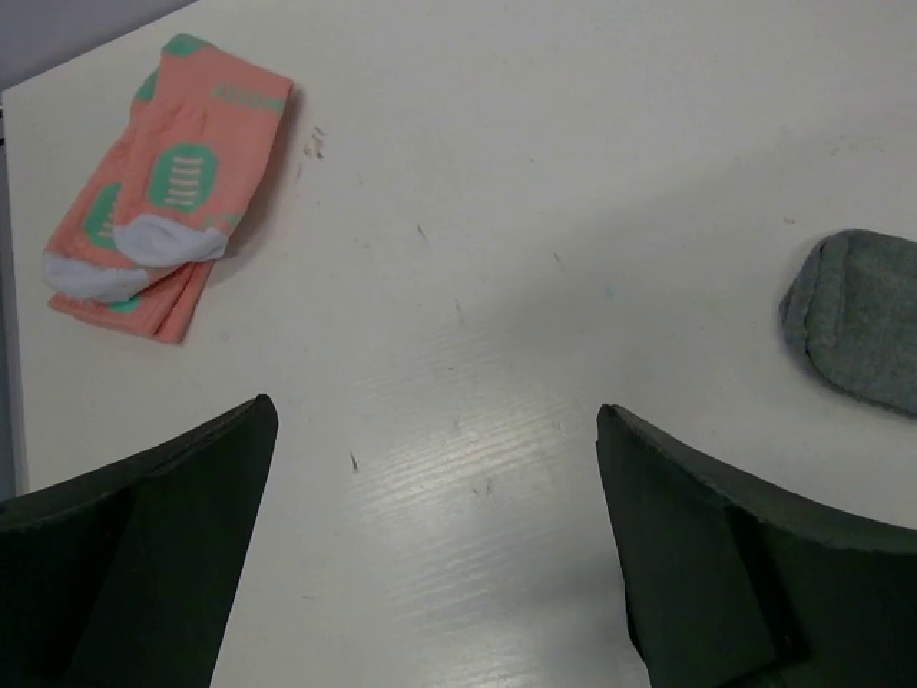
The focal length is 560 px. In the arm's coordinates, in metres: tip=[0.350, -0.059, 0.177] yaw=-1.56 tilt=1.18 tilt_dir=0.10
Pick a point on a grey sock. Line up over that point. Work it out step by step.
Grey sock: at (848, 308)
Where the gripper would land: (507, 466)
Offset right in the picture ≈ 0.174 m
Offset up in the picture ≈ 0.074 m
Picture right, in the arm's axes = (cos(yaw), sin(yaw)) = (cos(-1.56), sin(-1.56)) = (0.011, -1.000)
Picture up, in the arm's axes = (-sin(yaw), cos(yaw)) = (1.000, 0.011)
Move = offset right × picture right + offset up × picture up = 0.174 × (0.011, -1.000) + 0.074 × (1.000, 0.011) = (0.076, -0.173) m
Goal = tip + move = (0.350, -0.059) + (0.076, -0.173) = (0.426, -0.232) m
Length of the move = √(0.076² + (-0.173)²) = 0.189 m
Lined up already (within 0.02 m)? 0.189 ≥ 0.02, so no
